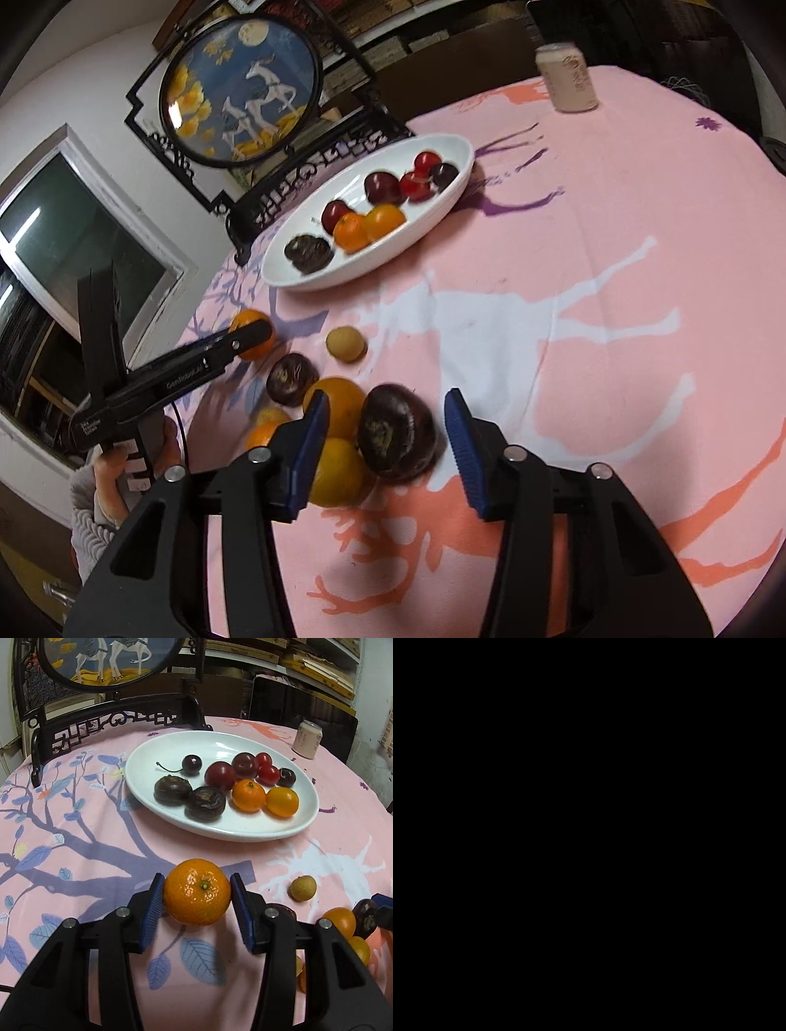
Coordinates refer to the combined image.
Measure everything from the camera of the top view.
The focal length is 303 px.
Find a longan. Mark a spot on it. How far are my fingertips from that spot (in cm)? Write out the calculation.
Where the fingertips would meet: at (391, 403), depth: about 12.9 cm
Longan: at (346, 345), depth: about 19.1 cm
Ahead = object depth - fingertip depth = 19.1 - 12.9 = 6.2 cm
Right of the fingertips: about -2.8 cm
Down from the fingertips: about -2.1 cm
Total distance = sqrt(ahead^2 + right^2 + down^2) = sqrt(6.2^2 + (-2.8)^2 + (-2.1)^2) = 7.1 cm
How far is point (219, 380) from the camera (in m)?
0.295
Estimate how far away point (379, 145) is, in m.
0.476
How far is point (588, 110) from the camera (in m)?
0.236
